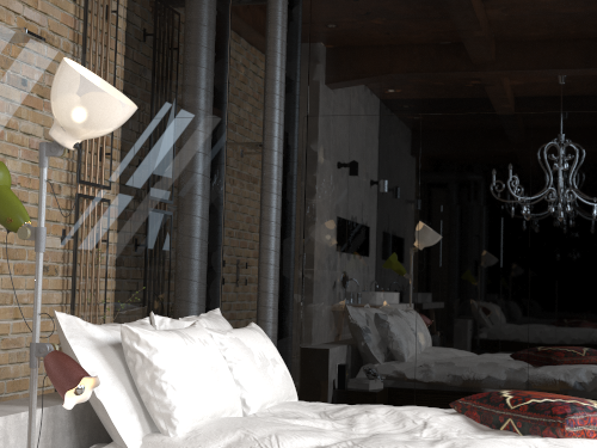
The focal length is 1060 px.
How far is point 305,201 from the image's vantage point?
21.9 feet

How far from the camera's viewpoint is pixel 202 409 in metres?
3.70

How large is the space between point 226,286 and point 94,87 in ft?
12.6

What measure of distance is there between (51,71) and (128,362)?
1.14m

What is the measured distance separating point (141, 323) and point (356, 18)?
10.3 ft

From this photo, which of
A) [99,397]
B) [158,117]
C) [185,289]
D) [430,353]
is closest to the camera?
[99,397]

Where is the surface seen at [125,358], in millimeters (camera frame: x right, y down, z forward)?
(-595, 465, 3636)

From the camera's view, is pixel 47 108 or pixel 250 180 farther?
pixel 250 180

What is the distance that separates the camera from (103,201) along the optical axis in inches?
172

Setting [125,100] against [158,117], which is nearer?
[125,100]

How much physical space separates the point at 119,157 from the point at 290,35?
2.51 m

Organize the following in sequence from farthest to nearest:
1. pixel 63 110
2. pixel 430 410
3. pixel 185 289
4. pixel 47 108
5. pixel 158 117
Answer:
pixel 185 289
pixel 158 117
pixel 430 410
pixel 47 108
pixel 63 110

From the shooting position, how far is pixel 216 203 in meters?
5.74

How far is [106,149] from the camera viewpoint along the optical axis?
4397mm

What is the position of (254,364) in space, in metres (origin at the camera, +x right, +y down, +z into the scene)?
(-0.18, 0.59, 4.45)

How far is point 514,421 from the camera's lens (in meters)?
4.12

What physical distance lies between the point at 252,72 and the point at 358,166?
37.0 inches

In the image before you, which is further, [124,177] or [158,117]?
[158,117]

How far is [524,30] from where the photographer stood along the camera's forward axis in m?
6.38

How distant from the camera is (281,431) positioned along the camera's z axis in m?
3.66

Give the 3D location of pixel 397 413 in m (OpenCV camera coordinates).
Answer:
(0.40, 0.78, 4.37)

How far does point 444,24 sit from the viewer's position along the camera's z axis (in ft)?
21.3

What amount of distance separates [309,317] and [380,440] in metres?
3.02
